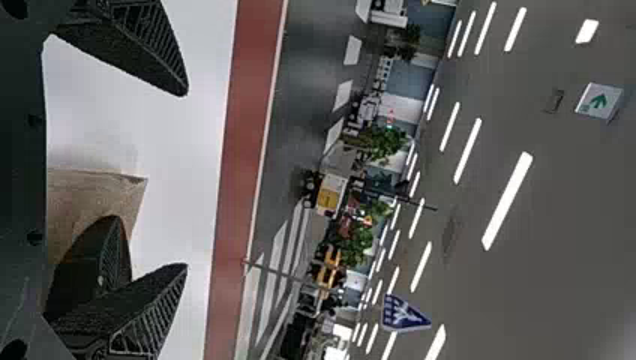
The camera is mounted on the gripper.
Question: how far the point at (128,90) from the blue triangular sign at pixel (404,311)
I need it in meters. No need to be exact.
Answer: 3.05m

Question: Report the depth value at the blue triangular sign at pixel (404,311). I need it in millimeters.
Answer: 2906mm

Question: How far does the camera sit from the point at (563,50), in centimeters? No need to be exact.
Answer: 353cm

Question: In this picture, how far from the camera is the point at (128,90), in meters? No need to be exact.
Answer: 0.31m

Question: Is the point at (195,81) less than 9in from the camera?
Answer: No

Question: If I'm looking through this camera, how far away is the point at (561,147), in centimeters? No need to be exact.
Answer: 301cm

